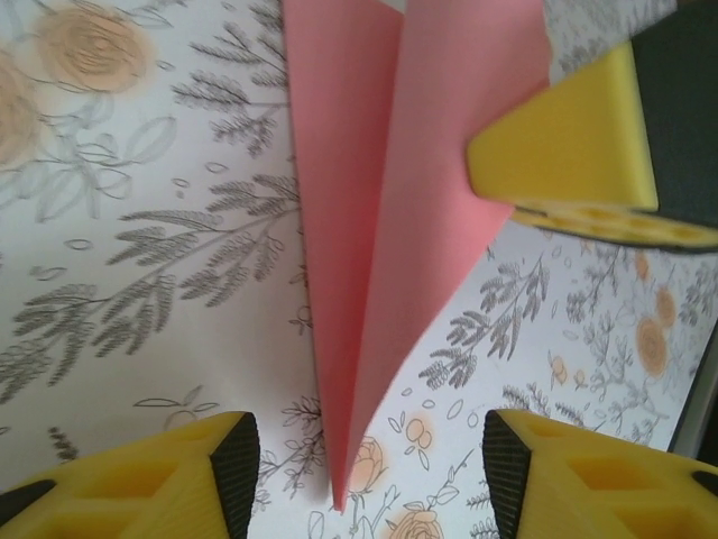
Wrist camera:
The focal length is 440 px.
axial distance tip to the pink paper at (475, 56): 53mm.
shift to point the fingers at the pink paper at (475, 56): Right 26mm and up 72mm.
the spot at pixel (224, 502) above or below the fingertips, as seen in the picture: Below.
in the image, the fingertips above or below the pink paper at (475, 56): Below.
